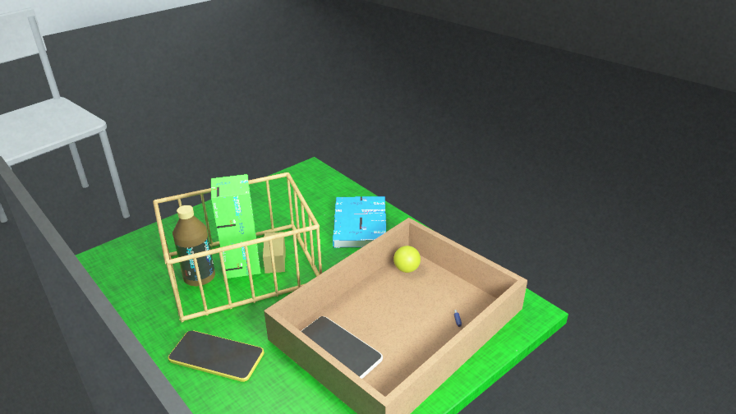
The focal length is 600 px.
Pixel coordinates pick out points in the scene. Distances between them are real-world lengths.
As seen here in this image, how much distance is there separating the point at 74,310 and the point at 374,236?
0.62 meters

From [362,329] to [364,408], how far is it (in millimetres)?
199

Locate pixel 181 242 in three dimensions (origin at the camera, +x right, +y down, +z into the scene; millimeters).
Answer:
(-371, 71, 1197)

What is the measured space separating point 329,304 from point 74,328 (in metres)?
0.49

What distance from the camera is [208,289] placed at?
4.103 feet

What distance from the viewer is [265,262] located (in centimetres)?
127.5

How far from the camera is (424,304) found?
1205mm

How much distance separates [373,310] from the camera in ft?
3.91

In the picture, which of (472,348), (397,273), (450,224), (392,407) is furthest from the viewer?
(450,224)

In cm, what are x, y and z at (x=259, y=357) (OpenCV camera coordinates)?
(-19.5, 27.2, 108.9)

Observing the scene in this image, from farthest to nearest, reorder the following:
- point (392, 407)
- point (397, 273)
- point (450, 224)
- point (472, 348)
point (450, 224) → point (397, 273) → point (472, 348) → point (392, 407)

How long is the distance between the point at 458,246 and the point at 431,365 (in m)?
0.32

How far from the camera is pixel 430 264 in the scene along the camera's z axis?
1308mm

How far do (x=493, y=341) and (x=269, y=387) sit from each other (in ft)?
1.37

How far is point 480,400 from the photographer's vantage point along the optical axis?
1875 millimetres

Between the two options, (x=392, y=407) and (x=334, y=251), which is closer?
(x=392, y=407)

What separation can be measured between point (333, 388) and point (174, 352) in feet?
1.00

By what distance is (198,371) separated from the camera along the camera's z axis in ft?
3.52

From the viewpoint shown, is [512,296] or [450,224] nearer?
[512,296]

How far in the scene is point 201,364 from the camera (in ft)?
3.53

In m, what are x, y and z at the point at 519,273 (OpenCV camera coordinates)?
(0.594, 0.262, 2.366)

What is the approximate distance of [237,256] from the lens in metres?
1.25
